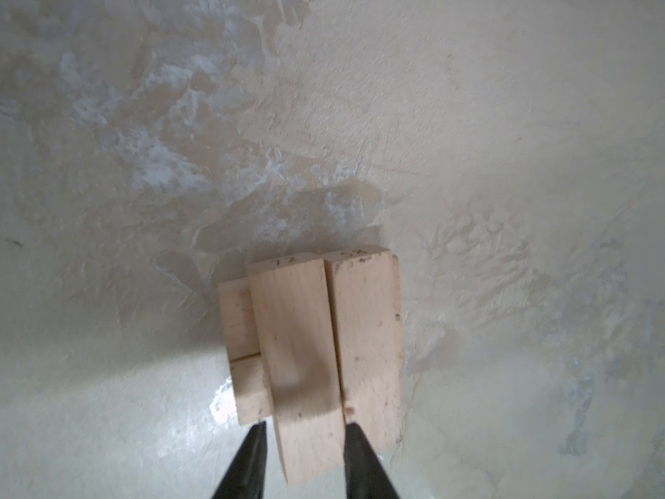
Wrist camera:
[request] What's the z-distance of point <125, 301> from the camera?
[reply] about 10.2 centimetres
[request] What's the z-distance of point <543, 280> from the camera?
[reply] about 19.0 centimetres
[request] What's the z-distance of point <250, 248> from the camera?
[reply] about 11.7 centimetres
